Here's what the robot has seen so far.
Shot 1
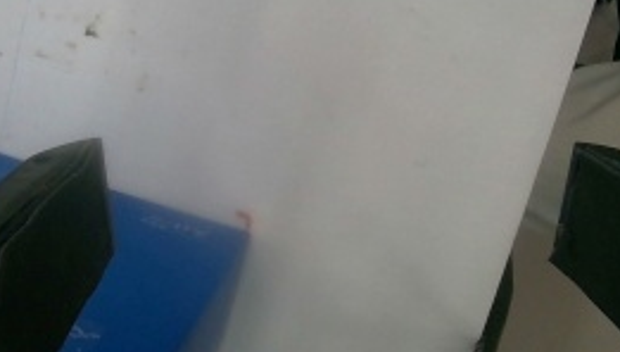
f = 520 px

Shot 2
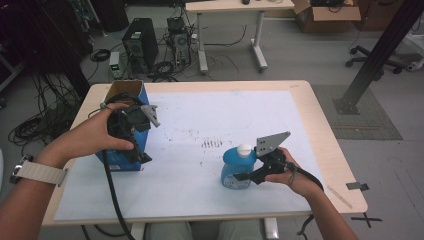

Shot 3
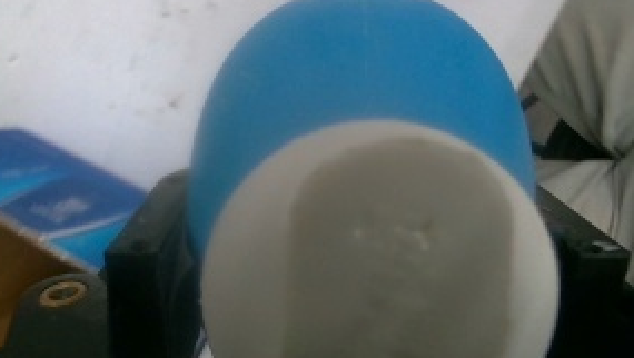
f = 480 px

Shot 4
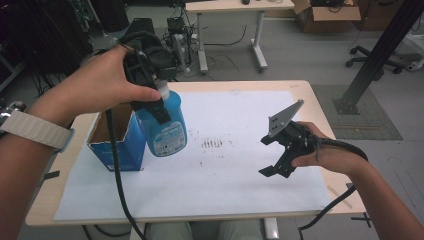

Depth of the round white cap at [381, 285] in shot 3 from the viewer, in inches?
~2.5 inches
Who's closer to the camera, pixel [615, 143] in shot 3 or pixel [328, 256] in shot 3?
Pixel [328, 256] in shot 3
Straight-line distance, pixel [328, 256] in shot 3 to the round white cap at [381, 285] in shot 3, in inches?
~0.3 inches
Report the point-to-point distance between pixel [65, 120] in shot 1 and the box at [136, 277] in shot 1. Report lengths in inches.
~5.2 inches
